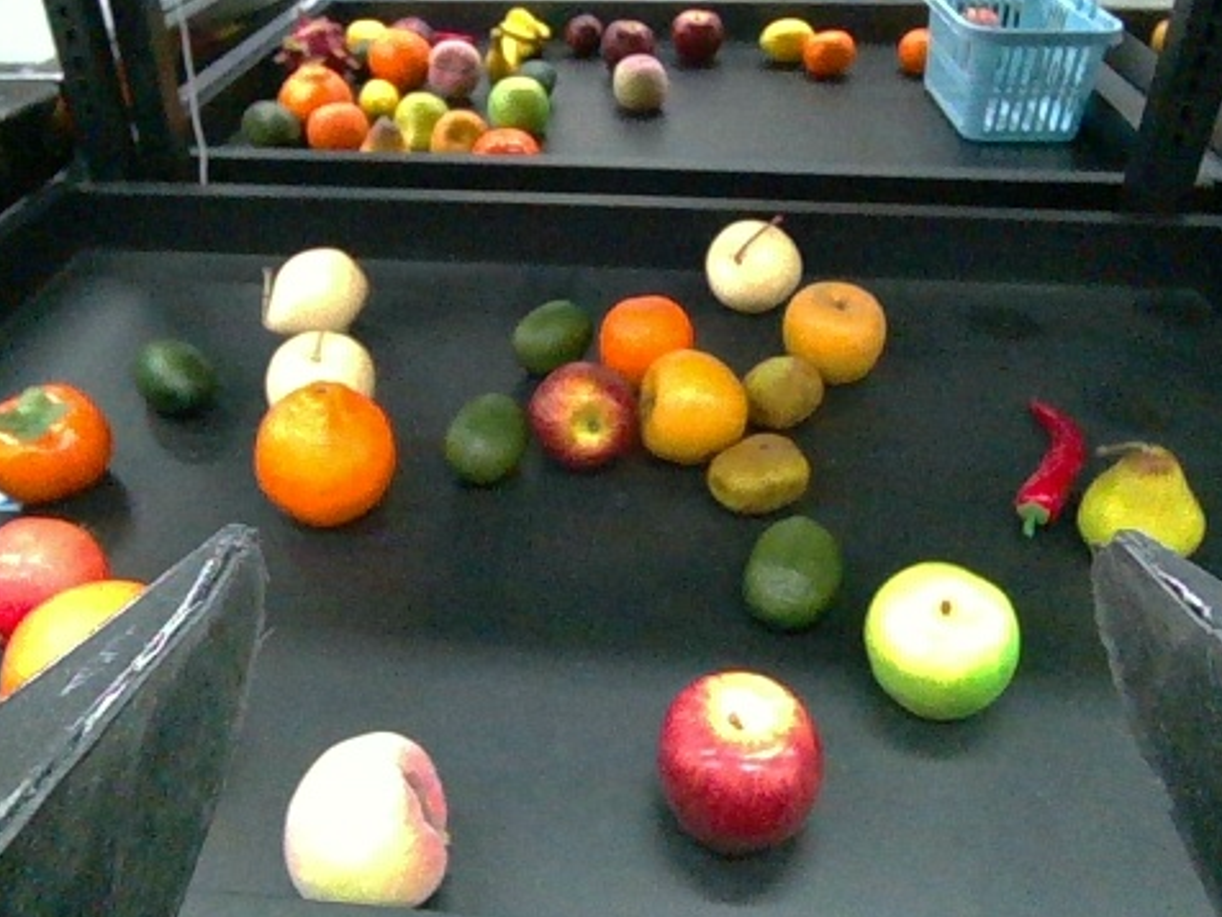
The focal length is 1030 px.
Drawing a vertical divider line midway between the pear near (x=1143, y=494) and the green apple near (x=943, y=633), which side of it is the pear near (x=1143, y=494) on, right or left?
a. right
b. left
a
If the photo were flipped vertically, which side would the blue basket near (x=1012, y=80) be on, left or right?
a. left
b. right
b
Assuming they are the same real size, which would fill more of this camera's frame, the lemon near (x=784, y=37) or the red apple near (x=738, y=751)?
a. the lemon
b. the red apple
b
